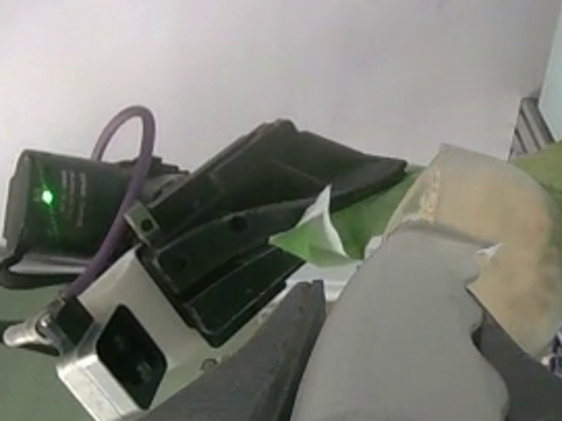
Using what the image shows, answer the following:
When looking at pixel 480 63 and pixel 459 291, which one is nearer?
pixel 459 291

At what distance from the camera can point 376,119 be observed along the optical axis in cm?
102.4

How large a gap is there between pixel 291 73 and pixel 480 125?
25.1 centimetres

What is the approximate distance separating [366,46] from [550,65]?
0.721 feet

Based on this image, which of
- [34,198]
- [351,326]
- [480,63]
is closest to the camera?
[351,326]

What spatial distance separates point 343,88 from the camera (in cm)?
100.1

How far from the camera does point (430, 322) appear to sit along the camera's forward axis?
0.357 ft

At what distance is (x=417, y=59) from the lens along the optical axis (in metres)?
0.973

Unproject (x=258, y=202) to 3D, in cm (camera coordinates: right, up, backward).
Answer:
(-1.0, 0.4, -39.9)

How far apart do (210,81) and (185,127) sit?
0.234 ft

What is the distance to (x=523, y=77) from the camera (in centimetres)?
97.8

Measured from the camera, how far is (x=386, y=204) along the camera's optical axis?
0.352m

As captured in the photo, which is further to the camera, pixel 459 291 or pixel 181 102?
pixel 181 102

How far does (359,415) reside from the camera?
8.2 cm

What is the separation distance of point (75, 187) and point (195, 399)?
0.368 meters

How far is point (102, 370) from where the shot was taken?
0.372 meters

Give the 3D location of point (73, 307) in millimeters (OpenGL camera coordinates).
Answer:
(-93, -44, -385)

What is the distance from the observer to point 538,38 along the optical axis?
0.947m

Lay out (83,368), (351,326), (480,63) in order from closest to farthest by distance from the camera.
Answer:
(351,326) < (83,368) < (480,63)

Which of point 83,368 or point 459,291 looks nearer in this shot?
point 459,291

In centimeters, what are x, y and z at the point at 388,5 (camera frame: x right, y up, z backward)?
(12.7, 24.0, -93.7)

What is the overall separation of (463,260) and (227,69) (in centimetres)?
87.9
